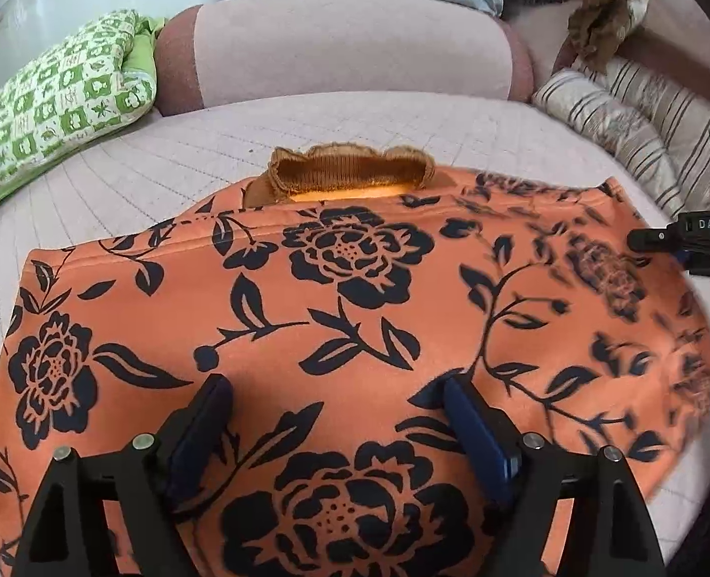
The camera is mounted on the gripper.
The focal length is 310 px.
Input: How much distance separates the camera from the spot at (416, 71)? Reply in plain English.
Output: Around 47.0 centimeters.
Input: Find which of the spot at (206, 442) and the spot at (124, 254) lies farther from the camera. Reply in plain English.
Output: The spot at (124, 254), I'd say.
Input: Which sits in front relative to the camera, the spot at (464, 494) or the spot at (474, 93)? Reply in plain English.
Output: Going with the spot at (464, 494).
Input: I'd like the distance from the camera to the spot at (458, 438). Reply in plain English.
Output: I'd estimate 8.9 centimeters.
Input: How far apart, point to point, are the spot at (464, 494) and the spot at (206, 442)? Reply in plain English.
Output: It's about 8.5 centimeters.
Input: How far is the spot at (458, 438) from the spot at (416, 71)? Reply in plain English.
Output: Estimated: 59.9 centimeters.
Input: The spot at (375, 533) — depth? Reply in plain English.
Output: 7.4 centimeters.
